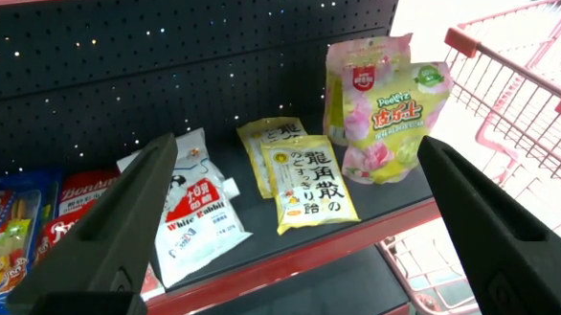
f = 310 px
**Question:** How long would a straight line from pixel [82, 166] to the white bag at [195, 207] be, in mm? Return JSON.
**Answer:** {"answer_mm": 263}

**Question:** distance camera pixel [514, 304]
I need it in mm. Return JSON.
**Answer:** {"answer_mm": 78}

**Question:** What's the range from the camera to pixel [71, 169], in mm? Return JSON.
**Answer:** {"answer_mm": 567}

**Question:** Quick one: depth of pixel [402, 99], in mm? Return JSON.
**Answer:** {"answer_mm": 484}

